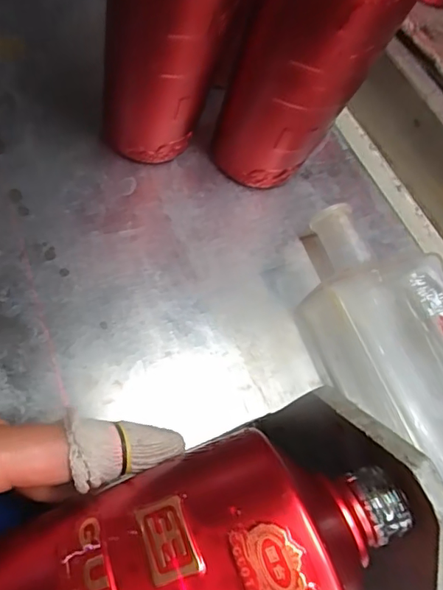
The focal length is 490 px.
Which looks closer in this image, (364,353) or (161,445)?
(161,445)

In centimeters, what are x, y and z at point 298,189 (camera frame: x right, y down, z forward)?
(6.1, -8.9, 42.3)

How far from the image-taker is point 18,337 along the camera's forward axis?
1.000 ft

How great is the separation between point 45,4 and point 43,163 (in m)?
0.202

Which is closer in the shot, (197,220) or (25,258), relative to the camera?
(25,258)

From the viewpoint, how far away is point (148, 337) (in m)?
0.331

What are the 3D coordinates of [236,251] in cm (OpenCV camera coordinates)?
(0.8, -3.4, 37.9)

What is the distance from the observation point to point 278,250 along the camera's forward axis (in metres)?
0.390

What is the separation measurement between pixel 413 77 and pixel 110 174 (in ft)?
0.918

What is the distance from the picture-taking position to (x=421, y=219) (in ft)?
1.582

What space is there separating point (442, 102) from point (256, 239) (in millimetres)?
211

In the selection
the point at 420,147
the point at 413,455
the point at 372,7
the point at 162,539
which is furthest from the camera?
the point at 420,147

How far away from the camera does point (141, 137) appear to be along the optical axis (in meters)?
0.362

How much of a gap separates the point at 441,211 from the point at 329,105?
0.183 metres

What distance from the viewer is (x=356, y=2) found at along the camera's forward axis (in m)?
0.263

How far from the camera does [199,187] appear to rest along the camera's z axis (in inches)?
15.66

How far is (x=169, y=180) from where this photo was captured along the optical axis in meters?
0.390

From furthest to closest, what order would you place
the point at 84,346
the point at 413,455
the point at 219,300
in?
the point at 219,300 → the point at 84,346 → the point at 413,455

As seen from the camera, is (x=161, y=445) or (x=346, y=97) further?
(x=346, y=97)

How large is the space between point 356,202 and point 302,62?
0.520ft

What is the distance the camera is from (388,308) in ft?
1.096

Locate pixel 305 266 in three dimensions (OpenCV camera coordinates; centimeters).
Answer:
(6.0, -2.4, 39.0)

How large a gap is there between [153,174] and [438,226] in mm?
260
